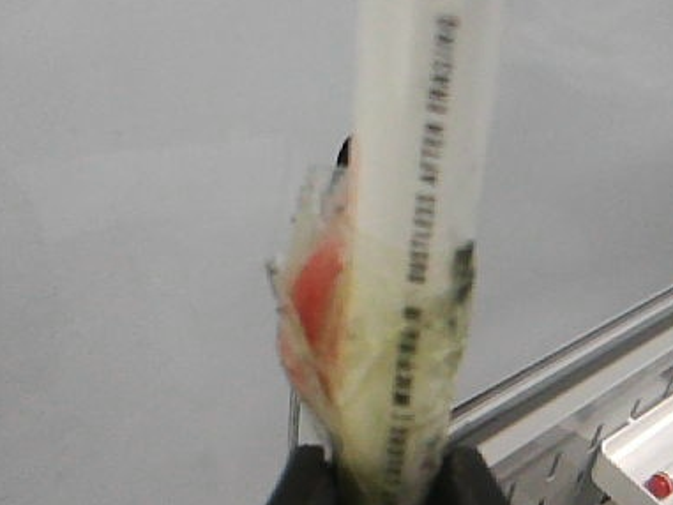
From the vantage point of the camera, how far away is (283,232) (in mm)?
251

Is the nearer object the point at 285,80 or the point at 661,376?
the point at 285,80

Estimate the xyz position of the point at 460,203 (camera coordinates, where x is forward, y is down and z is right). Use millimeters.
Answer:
(84, -5, 12)

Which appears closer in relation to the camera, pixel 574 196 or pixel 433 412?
pixel 433 412

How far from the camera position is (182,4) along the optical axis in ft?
0.642

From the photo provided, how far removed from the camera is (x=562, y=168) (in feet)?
1.101

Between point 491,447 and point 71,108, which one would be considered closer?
point 71,108

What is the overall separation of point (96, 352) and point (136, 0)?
3.58 inches

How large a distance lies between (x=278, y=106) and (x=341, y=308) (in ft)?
0.458

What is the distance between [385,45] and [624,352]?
0.446m

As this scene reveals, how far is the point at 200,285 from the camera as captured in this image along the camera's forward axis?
0.241 m

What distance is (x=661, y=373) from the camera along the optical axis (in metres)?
0.551

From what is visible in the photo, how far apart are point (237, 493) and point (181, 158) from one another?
13.6 cm

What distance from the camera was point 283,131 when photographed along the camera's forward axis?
23.2cm

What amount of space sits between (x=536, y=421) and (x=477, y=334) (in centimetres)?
11.1

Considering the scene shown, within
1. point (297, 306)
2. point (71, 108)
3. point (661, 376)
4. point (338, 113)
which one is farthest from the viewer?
point (661, 376)

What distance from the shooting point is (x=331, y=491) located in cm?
9.9

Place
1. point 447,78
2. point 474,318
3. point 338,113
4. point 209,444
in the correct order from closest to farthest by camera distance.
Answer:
point 447,78, point 338,113, point 209,444, point 474,318

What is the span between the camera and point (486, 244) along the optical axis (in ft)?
1.074

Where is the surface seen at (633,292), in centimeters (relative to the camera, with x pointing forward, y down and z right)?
(44.2, 2.1, 15.3)

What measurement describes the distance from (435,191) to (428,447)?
3.3cm

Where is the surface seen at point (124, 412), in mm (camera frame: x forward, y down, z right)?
(246, 44, -59)

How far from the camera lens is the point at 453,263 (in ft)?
0.284
